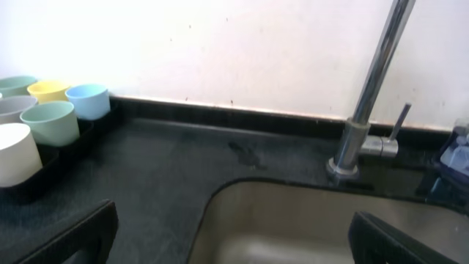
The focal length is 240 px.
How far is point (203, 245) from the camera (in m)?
0.340
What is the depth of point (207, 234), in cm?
35.9
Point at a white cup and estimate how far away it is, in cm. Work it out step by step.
Pixel: (20, 158)
Endpoints: (21, 124), (21, 182)
Size in the image = 182 − 124 = 58 px
Real size ≈ 8.6 cm
Distance = focal length × real size / size in the image = 240 × 8.6 / 58 = 35.6 cm
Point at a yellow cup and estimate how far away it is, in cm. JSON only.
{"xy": [46, 90], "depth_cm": 49.2}
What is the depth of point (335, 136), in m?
0.509
